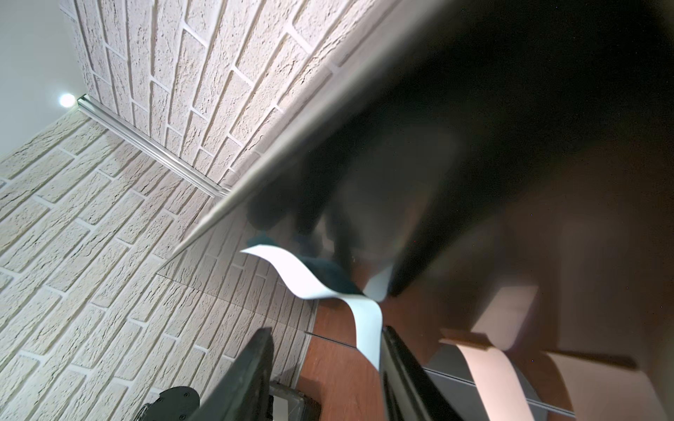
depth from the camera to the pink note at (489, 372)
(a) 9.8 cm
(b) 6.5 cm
a
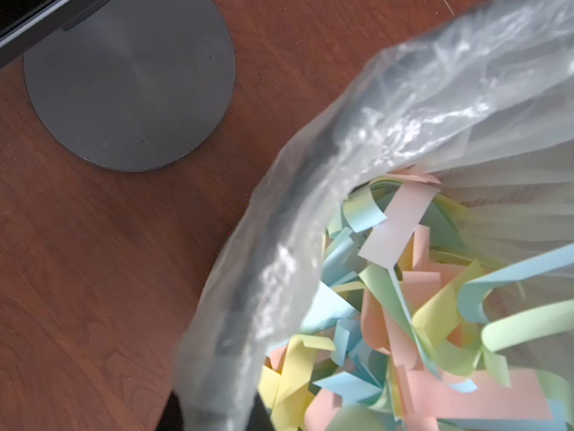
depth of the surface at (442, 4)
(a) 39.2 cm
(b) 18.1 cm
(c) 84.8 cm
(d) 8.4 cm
a
